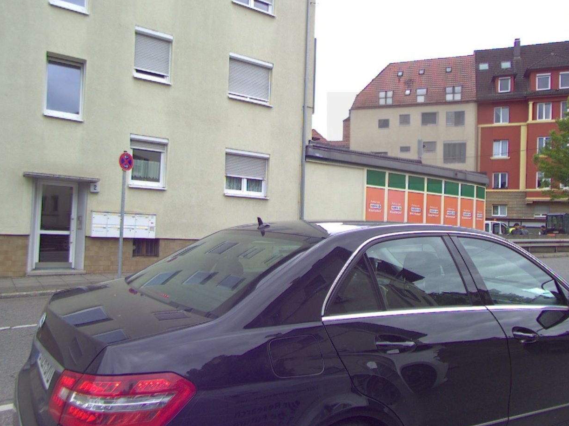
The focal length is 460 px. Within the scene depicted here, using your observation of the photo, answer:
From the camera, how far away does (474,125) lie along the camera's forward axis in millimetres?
49506

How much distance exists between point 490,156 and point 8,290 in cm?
4882

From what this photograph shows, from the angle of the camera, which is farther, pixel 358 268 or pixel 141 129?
pixel 141 129

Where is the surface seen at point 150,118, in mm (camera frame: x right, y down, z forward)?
(-3741, -2559, 12672)

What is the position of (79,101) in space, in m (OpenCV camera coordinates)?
(-5.32, -2.80, 11.68)

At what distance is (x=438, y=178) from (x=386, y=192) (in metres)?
3.25

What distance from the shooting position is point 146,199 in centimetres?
1261

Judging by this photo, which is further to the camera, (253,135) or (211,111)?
(253,135)

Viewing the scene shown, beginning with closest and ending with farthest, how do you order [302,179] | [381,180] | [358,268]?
[358,268] < [302,179] < [381,180]

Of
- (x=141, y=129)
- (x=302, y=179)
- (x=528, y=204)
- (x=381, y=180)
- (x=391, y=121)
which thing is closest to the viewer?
(x=141, y=129)

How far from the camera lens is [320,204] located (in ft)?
53.7

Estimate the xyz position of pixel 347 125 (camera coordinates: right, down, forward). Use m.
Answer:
(7.24, -9.81, 53.73)

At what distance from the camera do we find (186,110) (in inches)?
524

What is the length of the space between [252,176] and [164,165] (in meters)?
3.13

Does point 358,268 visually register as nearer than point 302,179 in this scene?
Yes

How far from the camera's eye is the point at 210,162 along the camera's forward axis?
13.8 m

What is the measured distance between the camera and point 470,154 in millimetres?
49428

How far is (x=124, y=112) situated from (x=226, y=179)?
3.71 m

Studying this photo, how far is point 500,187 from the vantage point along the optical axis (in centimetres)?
4839

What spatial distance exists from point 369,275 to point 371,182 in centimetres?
1441

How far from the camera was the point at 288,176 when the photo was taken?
15.5 meters

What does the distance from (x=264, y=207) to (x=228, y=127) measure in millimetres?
2739

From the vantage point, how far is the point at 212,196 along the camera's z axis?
45.3 feet
